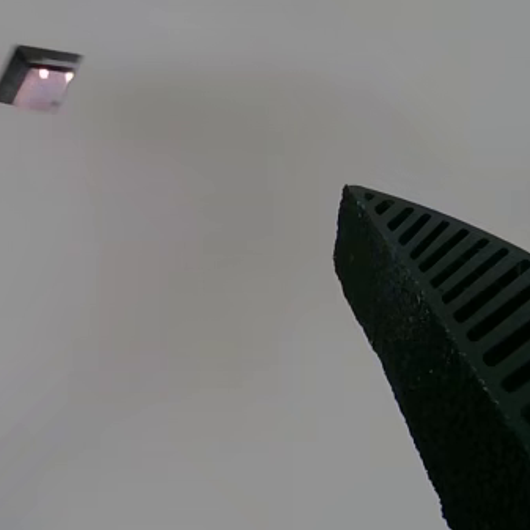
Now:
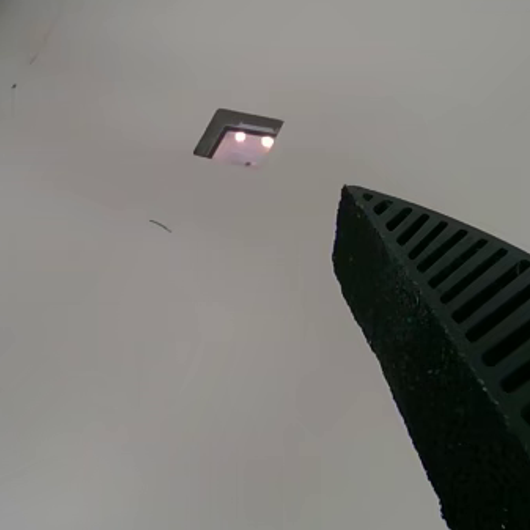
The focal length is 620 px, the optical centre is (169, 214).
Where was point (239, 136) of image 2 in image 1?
[43, 73]
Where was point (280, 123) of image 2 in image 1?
[78, 56]
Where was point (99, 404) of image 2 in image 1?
out of view
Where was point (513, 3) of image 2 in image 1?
out of view
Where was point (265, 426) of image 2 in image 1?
[58, 395]
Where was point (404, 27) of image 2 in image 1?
out of view
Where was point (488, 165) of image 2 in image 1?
[287, 93]
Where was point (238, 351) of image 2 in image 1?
[33, 317]
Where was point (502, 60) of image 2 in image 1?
out of view
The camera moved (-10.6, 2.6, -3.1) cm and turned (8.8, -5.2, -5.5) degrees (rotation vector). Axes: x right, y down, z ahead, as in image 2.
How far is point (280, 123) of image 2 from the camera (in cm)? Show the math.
In image 1: (78, 56)
Lens distortion: small
With the camera's turn undone = (78, 56) rotated by (-8.8, 5.2, 5.5) degrees = (147, 150)
Shift in x = 147 − 280 = -133 px
Pixels from centre = 147 − 169 = -22 px
Depth = (focal length × move right − pixels from centre × move ahead) ÷ shift = (620 × (-10.6) − (-22) × (-3.1)) ÷ (-133) = (-6572 − 68.2) ÷ (-133) = -6640.2 ÷ (-133) = 49.9 cm
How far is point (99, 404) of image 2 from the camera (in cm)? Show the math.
In image 1: out of view, so can't triangulate
Depth by eye ≈ 42.7 cm
